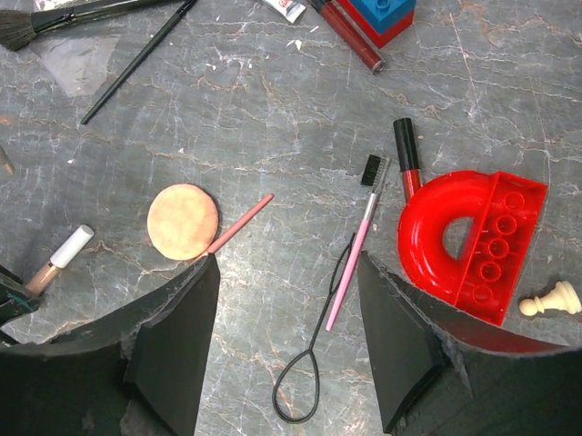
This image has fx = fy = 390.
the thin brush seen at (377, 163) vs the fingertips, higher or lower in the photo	higher
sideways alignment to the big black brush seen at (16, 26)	0.25 metres to the left
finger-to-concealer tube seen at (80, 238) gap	0.25 metres
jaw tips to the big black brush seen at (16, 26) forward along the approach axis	0.27 metres
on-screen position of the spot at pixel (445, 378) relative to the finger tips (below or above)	below
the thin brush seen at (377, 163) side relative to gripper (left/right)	right
